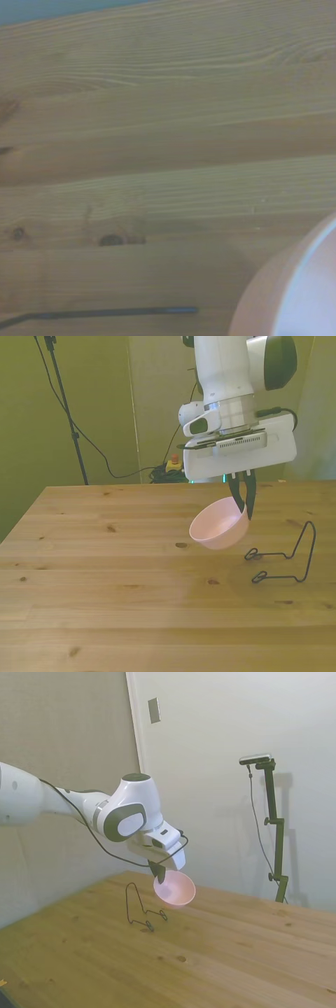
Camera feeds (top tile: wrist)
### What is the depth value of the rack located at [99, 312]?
12.5 in

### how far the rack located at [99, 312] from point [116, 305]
0.5 in

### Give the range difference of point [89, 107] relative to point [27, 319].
2.3 in

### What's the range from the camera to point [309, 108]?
13.9 in

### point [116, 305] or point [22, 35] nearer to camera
point [116, 305]

